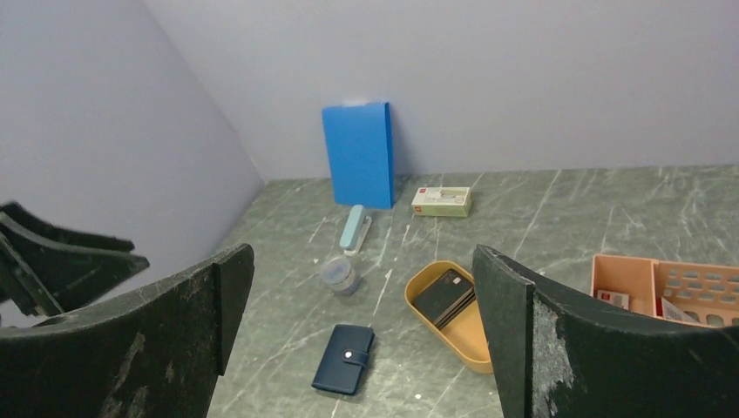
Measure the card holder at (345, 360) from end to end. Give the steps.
Actual size ≈ 10.5 cm
Opposite edges: (333, 392), (358, 326)
Apparent size = √((358 - 333)² + (392 - 326)²) = 71 px
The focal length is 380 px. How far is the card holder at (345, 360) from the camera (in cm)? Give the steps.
Depth = focal length · actual size / apparent size = 380 · 10.5 / 71 = 56.2 cm
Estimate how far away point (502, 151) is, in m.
0.772
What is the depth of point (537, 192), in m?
0.722
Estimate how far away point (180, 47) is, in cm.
89.8
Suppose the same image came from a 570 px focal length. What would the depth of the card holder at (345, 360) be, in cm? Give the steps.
Depth = focal length · actual size / apparent size = 570 · 10.5 / 71 = 84.3 cm
